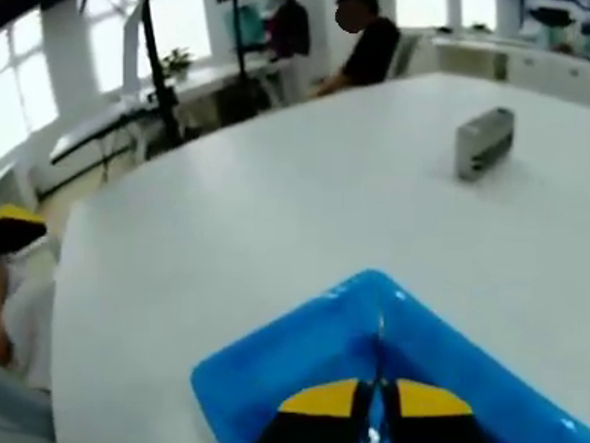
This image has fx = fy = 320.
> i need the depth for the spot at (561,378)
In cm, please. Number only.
13.1
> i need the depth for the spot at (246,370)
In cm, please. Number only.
16.3
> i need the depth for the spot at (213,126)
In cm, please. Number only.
247.4
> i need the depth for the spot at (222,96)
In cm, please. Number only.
238.0
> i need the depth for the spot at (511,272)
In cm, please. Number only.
21.6
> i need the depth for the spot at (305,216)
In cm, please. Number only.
34.6
